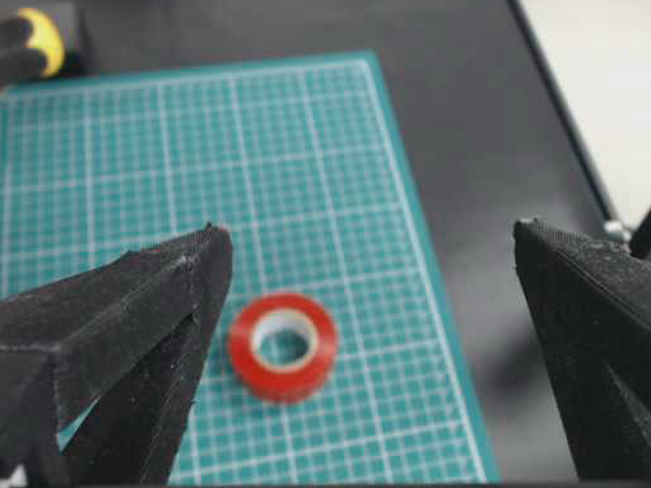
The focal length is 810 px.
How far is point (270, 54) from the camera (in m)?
0.62
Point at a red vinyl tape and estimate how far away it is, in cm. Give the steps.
Position in the image: (291, 382)
Opposite edges: (228, 347), (336, 347)
Size in the image = 336 − 228 = 108 px
Physical size ≈ 6.1 cm
Depth = focal length × physical size ÷ size in the image = 810 × 6.1 ÷ 108 = 45.8 cm
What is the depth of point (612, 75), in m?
2.13
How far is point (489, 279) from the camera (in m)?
0.53
